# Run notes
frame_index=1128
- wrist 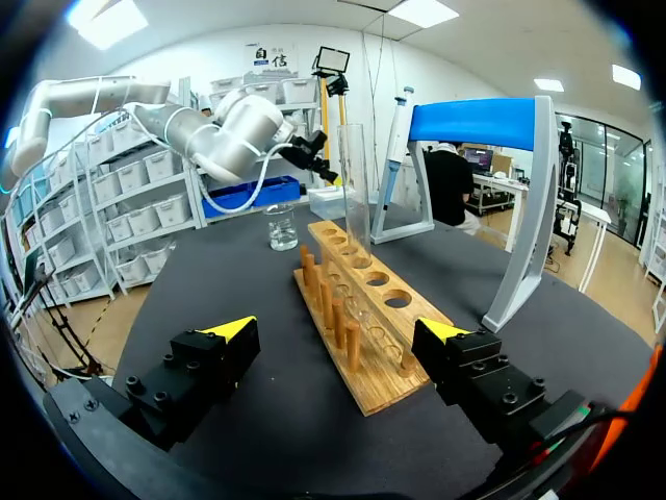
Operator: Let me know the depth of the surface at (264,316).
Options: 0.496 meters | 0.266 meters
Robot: 0.266 meters
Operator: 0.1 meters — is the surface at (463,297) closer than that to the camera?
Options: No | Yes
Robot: No
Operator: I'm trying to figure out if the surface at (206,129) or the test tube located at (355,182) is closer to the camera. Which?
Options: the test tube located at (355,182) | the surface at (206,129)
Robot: the test tube located at (355,182)
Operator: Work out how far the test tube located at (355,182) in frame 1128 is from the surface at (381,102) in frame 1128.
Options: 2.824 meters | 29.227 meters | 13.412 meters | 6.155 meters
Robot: 2.824 meters
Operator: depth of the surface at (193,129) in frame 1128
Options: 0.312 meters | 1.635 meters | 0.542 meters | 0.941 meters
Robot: 0.312 meters
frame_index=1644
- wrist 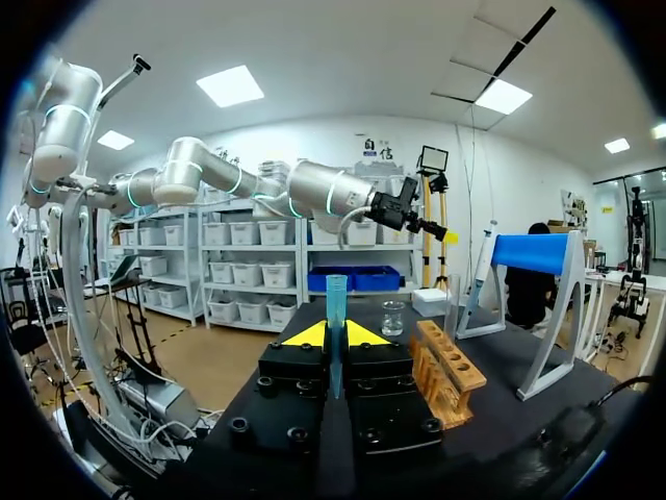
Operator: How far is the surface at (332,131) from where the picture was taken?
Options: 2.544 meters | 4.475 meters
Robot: 2.544 meters
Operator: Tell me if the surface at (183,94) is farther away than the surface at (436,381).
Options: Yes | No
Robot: Yes
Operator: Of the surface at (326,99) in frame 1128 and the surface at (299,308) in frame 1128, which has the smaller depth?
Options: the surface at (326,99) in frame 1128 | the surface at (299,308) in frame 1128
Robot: the surface at (299,308) in frame 1128
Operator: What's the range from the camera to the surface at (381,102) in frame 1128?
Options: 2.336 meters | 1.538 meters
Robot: 2.336 meters
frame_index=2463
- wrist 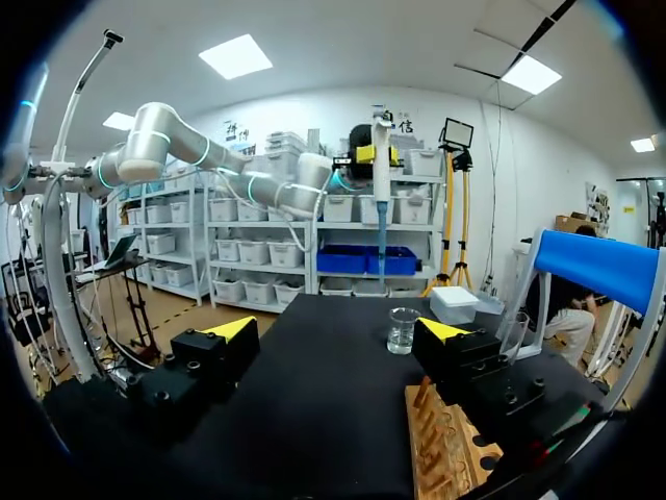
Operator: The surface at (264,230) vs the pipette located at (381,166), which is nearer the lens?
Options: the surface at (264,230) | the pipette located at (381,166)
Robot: the pipette located at (381,166)
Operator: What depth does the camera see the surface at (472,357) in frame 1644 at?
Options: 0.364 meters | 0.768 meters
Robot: 0.364 meters
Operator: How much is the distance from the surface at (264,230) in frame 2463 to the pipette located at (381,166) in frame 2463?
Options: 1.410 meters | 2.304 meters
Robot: 2.304 meters
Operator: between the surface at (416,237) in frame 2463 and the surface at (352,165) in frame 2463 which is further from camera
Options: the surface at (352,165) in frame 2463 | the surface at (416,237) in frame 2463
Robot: the surface at (416,237) in frame 2463
